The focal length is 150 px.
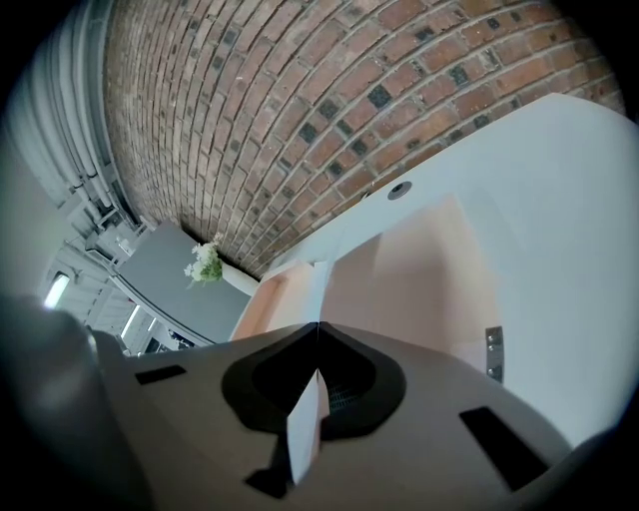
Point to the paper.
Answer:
(306, 428)

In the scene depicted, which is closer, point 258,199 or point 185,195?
point 258,199

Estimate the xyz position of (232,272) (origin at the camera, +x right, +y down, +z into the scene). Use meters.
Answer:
(-0.367, 0.097, 0.579)

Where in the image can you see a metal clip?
(492, 349)

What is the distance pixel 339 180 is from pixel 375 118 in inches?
7.44

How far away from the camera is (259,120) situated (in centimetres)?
32.5

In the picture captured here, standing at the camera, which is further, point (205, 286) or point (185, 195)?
point (205, 286)

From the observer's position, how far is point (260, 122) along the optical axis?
0.330 m

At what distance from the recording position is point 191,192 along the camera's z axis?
62.6 cm

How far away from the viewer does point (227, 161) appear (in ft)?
1.469

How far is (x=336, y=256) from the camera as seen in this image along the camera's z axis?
33.0 cm

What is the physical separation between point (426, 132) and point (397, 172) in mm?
124

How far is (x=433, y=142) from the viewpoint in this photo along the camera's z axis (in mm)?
257

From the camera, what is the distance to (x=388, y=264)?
0.198m

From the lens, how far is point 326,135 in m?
0.327

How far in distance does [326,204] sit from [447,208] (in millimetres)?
365

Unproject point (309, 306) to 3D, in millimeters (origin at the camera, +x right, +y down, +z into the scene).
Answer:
(-19, 110, 279)

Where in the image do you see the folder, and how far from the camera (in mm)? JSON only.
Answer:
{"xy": [420, 268], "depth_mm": 155}

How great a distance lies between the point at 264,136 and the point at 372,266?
0.453 metres

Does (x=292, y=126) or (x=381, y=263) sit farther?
(x=292, y=126)
